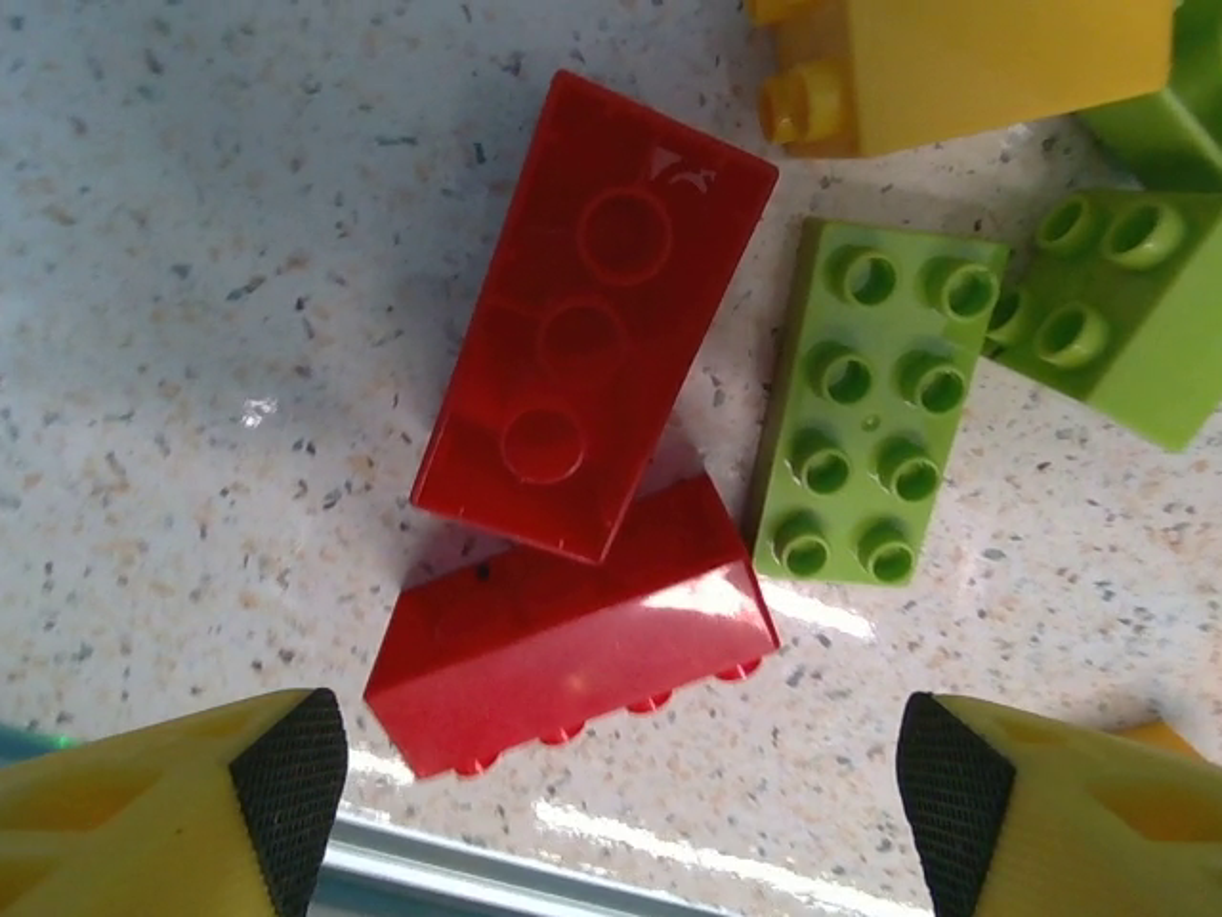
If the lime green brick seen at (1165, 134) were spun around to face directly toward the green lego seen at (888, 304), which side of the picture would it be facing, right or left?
Left
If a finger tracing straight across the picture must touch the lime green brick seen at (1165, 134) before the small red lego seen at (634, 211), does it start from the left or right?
Right
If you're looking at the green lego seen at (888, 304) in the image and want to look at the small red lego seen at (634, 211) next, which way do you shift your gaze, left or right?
Left
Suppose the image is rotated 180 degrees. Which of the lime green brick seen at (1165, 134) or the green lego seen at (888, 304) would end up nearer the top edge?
The green lego
